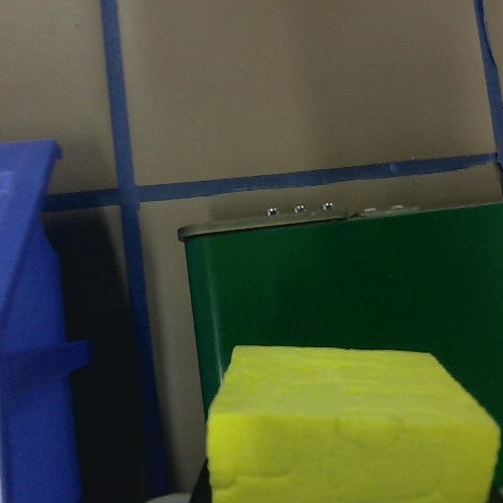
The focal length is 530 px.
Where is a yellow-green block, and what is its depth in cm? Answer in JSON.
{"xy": [338, 447], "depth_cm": 11.1}
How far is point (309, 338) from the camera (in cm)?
24.7
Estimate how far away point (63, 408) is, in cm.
25.7
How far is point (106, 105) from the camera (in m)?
0.312
